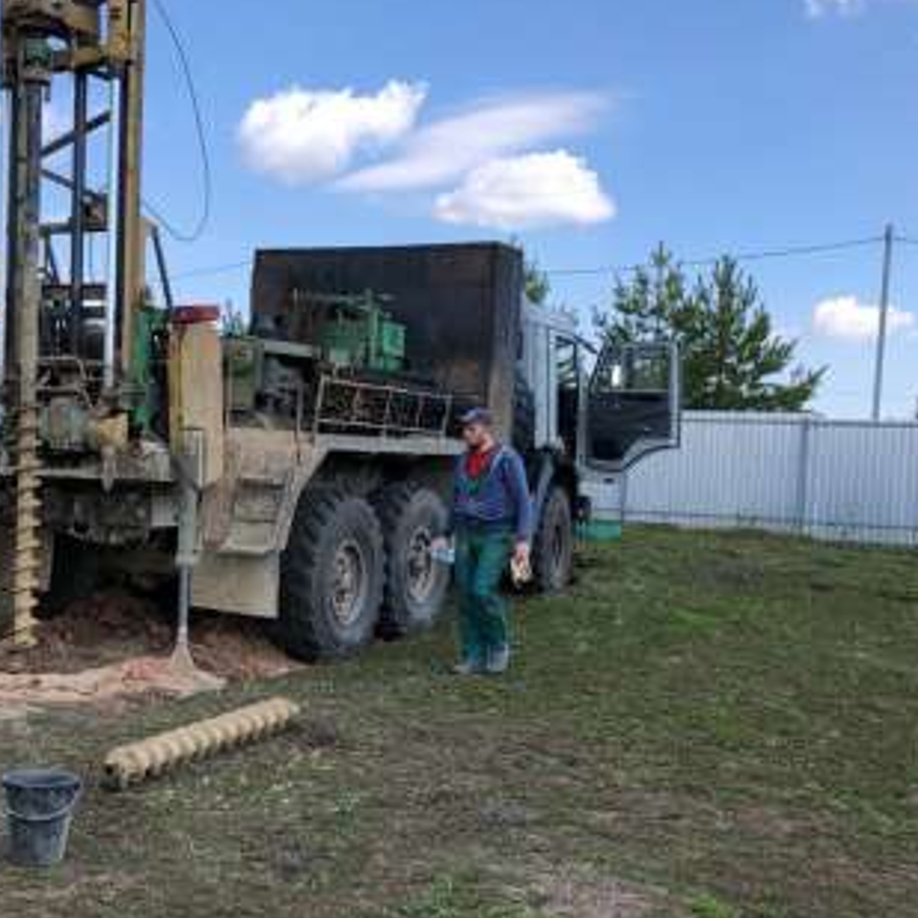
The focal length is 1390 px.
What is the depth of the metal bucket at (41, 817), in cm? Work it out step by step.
Edges: (41, 767), (41, 868)
Actual span ≈ 36.2 cm
Apparent span = 868 - 767 = 101 px
Distance from the camera = focal length · actual span / apparent span = 1390 · 36.2 / 101 = 498.2 cm
